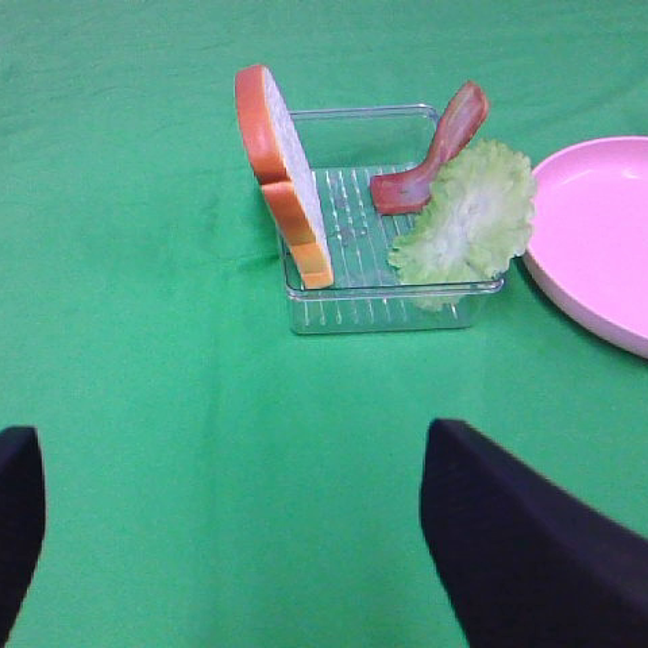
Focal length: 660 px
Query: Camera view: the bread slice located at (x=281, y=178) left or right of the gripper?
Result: Confirmed: right.
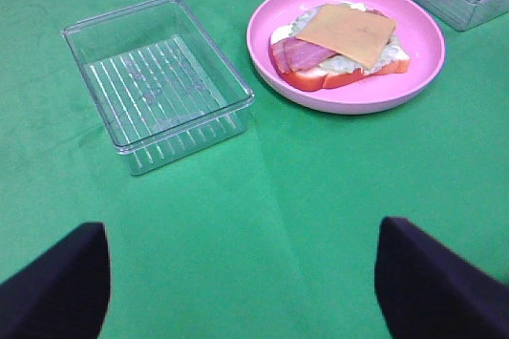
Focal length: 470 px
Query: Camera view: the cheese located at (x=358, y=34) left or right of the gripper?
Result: Confirmed: right.
